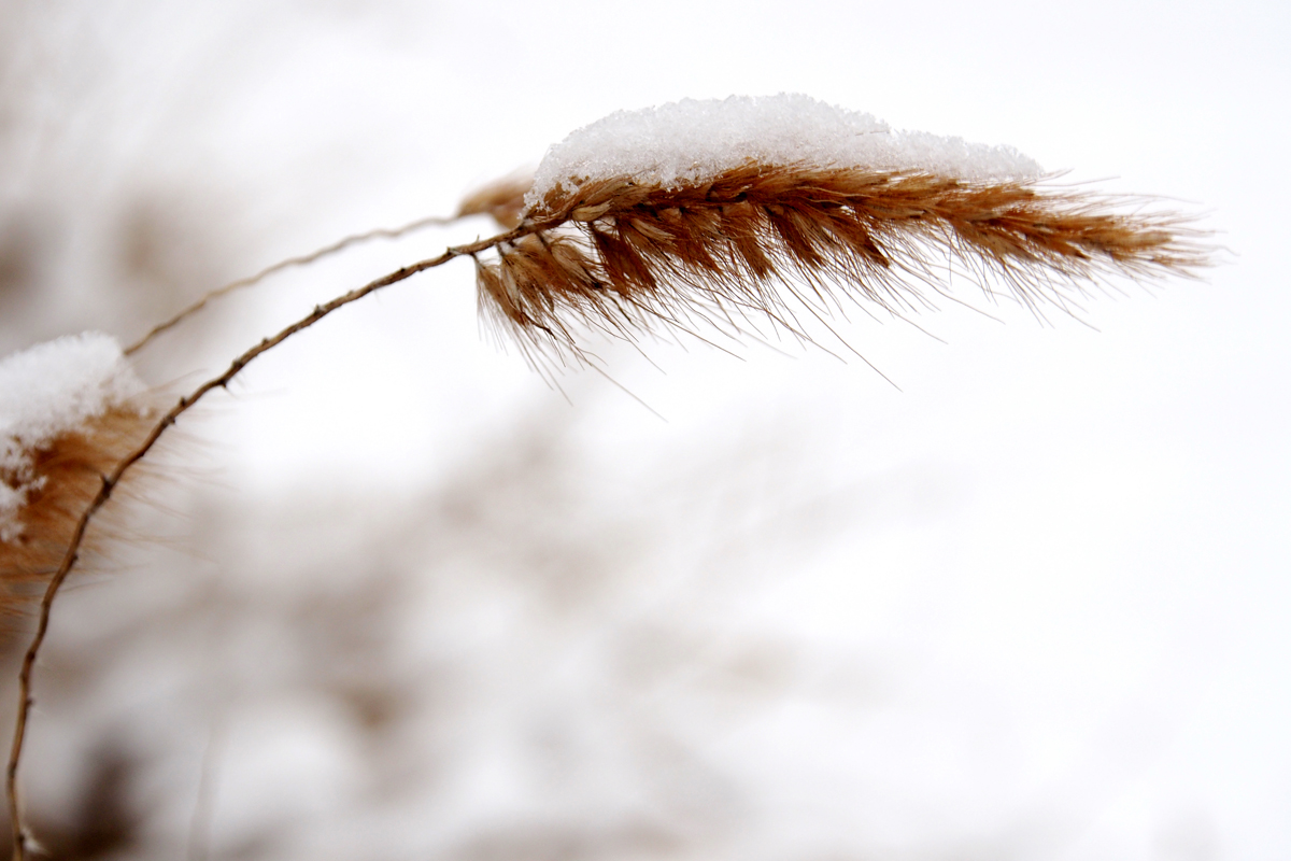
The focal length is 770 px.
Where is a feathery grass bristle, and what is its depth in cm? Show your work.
Pixel: (802, 250)
Edges: (477, 265), (1189, 228)
Apparent span = √((1189 − 477)² + (265 − 228)²) = 713 px
Actual span ≈ 7.2 cm
Depth = focal length × actual span ÷ apparent span = 770 × 7.2 ÷ 713 = 7.8 cm
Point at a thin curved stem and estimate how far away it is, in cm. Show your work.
Pixel: (285, 265)
Edges: (125, 350), (458, 215)
Apparent span = √((458 − 125)² + (350 − 215)²) = 359 px
Actual span ≈ 4.5 cm
Depth = focal length × actual span ÷ apparent span = 770 × 4.5 ÷ 359 = 9.7 cm
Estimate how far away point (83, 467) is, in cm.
9.3
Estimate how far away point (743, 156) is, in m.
0.07
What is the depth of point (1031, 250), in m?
0.07
